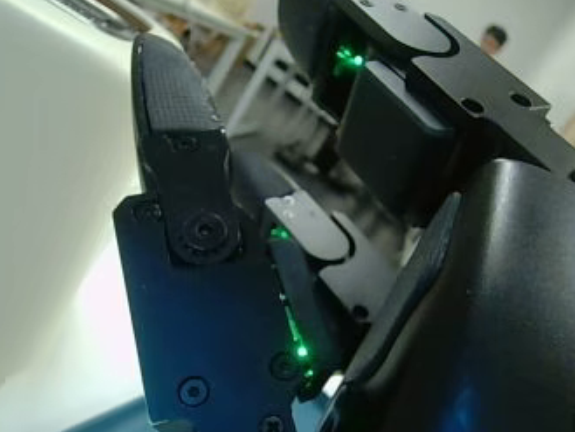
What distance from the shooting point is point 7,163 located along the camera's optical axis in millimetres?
191

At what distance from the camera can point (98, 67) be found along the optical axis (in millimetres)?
182

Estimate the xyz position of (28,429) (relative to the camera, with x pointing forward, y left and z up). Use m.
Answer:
(0.232, 0.115, -0.095)

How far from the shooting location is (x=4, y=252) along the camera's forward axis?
0.676ft

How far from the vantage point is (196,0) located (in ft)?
6.495

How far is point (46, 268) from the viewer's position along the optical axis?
0.711 ft

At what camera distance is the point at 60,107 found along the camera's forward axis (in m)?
0.185

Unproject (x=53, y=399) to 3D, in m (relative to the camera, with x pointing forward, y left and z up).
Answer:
(0.251, 0.112, -0.088)

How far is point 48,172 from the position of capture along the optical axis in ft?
0.644

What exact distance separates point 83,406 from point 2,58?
0.536 ft

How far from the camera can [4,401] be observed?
237 mm

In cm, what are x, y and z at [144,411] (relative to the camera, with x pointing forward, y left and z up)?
(26.4, 7.3, -10.0)

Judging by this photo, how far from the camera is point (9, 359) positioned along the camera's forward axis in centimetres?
23.2
